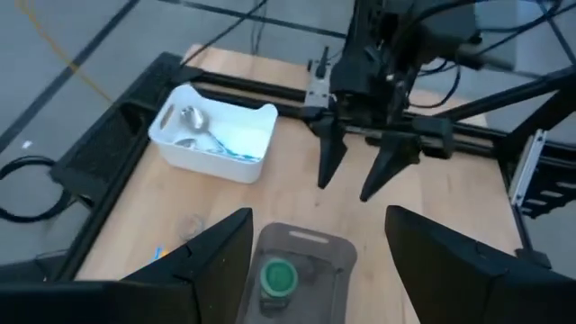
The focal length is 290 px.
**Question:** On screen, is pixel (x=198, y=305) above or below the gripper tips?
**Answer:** Below.

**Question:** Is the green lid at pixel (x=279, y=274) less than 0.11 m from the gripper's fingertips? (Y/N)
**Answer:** N.

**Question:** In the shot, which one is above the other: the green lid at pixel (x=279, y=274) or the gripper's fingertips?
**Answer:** The gripper's fingertips.

